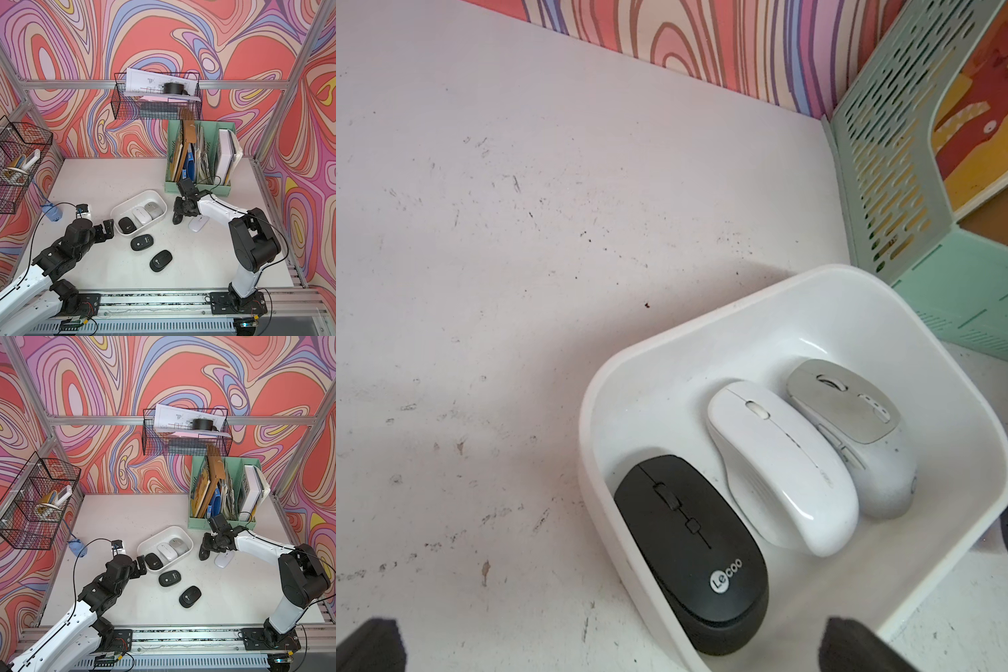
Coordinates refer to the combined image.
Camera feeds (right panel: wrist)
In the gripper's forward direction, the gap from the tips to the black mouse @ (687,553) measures 10.1 centimetres.
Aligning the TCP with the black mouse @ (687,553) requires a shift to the right.
